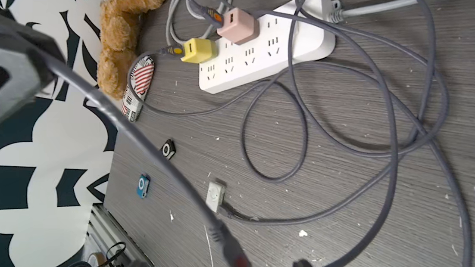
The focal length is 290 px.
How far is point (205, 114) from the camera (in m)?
0.512
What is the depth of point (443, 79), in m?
0.262
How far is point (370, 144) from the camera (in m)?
0.301
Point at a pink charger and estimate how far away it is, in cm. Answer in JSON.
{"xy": [241, 27], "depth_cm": 37.9}
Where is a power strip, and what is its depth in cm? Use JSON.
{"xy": [244, 63], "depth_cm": 41.8}
